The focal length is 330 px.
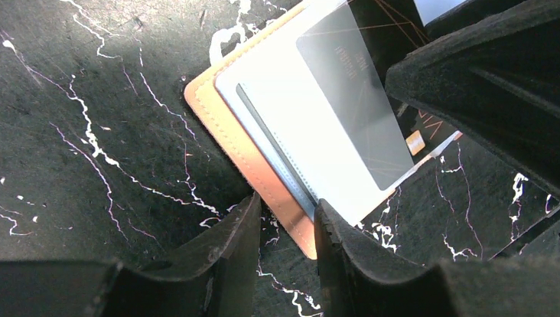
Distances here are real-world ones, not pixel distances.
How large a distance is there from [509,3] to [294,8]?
0.261 feet

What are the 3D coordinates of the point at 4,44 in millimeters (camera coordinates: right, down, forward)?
(-85, -35, 104)

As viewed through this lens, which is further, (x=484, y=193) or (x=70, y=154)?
(x=484, y=193)

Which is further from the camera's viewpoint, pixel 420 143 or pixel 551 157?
pixel 420 143

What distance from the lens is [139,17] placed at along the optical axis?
0.379ft

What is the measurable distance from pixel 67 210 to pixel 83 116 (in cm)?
3.6

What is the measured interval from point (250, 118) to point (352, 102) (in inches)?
1.89

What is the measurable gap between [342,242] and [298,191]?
64 millimetres

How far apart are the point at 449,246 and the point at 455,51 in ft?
0.50

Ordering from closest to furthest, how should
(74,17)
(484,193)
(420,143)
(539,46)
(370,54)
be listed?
(539,46) < (74,17) < (370,54) < (420,143) < (484,193)

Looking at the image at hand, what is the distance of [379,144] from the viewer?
6.39 inches

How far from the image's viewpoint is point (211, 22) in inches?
4.89

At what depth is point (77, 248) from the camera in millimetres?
128

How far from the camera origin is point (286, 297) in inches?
6.81

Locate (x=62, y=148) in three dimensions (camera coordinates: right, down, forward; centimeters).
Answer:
(-7.6, -0.4, 11.8)

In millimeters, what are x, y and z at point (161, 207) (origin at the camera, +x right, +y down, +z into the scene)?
(-48, 20, 136)

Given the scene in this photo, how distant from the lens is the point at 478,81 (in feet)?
0.35

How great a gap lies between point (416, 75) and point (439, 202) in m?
0.11

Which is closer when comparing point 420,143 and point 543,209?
point 420,143

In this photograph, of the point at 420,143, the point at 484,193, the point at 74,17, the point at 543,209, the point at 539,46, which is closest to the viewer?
the point at 539,46

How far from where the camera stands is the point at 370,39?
145 mm

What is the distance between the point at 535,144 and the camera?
0.344ft

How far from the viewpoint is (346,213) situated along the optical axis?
168mm
